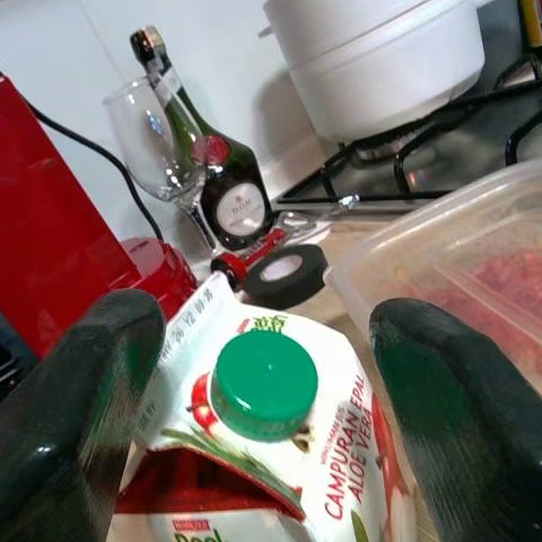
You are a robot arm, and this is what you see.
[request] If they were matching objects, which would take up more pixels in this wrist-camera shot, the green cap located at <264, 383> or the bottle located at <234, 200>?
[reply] the green cap
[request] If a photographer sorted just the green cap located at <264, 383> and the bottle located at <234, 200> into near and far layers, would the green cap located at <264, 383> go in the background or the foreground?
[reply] the foreground
